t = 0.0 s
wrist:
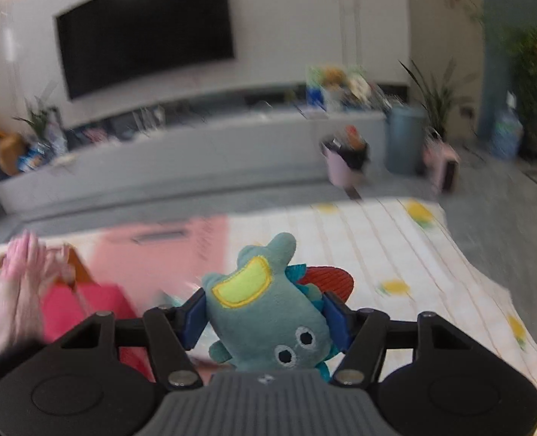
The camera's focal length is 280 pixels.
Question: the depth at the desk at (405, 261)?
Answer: Maybe 0.42 m.

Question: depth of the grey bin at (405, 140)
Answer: Its depth is about 1.43 m.

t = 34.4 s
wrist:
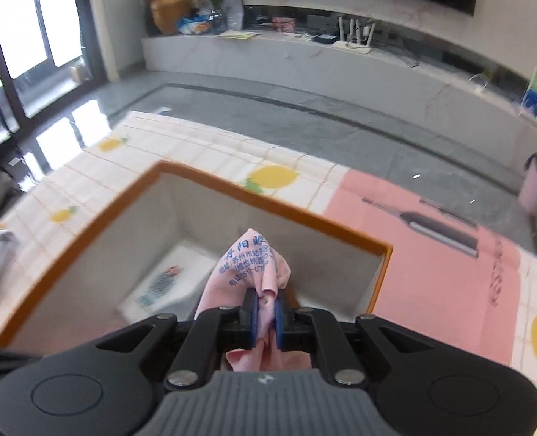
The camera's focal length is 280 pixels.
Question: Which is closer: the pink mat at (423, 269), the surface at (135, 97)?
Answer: Closer: the pink mat at (423, 269)

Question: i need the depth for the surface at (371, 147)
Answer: It's 1.16 m away.

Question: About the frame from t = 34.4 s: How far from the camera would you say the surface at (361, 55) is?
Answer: Maybe 1.20 m.

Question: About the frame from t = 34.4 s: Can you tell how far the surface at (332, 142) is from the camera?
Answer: About 1.17 m.

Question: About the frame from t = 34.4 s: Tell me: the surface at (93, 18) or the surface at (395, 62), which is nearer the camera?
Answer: Going with the surface at (395, 62).

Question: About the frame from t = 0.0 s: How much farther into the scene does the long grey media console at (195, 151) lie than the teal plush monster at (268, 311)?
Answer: Approximately 1.52 m.

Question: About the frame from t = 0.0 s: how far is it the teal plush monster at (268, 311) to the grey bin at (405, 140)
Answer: Around 1.60 m, point to point.

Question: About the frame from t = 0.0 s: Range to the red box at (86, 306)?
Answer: It's about 0.25 m away.

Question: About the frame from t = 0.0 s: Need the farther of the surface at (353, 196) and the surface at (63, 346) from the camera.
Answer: The surface at (353, 196) is further away.

